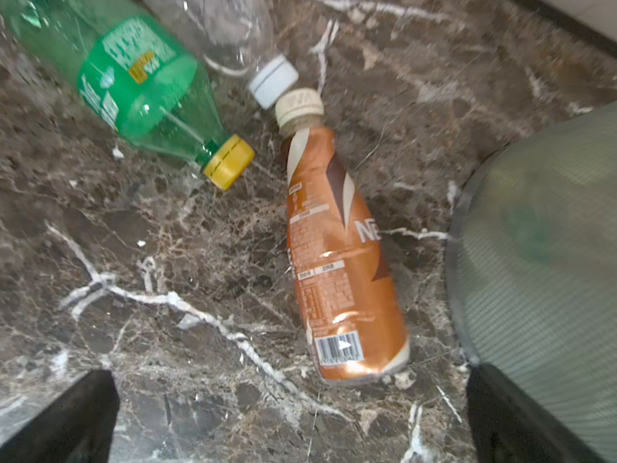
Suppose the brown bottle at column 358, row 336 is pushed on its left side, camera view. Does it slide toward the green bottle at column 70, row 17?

no

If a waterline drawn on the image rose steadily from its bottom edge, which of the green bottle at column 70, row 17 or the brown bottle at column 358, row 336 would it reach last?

the green bottle

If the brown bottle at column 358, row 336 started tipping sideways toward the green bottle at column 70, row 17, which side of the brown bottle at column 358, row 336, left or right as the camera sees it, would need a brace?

left

